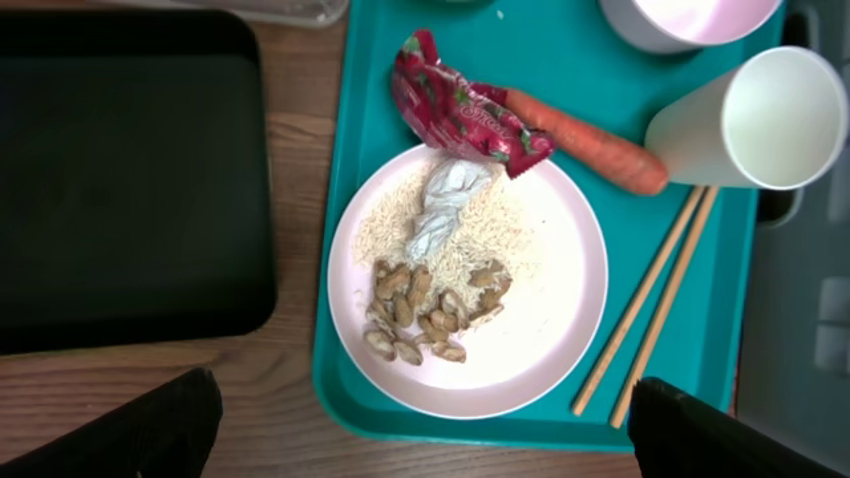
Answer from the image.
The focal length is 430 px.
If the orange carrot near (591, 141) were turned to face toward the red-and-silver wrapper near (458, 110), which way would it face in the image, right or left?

left

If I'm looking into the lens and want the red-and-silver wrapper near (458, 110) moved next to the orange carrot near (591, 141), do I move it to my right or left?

left

